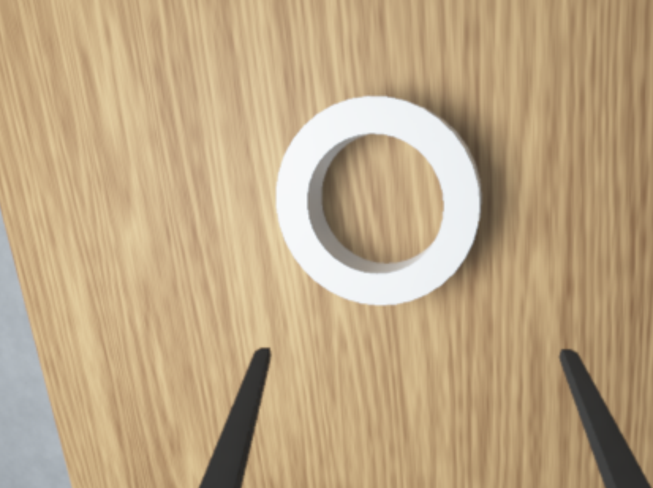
Prompt: lateral offset of the roll of tape near 312,220 from the gripper fingers (centimetres)? Use a full sentence.
Response: With respect to the gripper tips, the lateral displacement of the roll of tape near 312,220 is 4.9 cm to the left.

Prompt: What distance is the point at 557,193 from the robot's fingertips (centimetres)? Use a full sentence.
Response: Measured from the fingertips, the point at 557,193 is 16.0 cm away.

Prompt: If we only count the gripper's forward direction, how far is the roll of tape near 312,220 from the fingertips (centimetres)? Use a full sentence.
Response: The axial distance from the jaws to the roll of tape near 312,220 is 13.9 cm.

Prompt: How far in front of the end effector tip, along its axis, is the point at 60,341 (centimetres)? Use a full sentence.
Response: Projected onto the approach axis, the distance from the fingertips to the point at 60,341 comes to 16.1 cm.

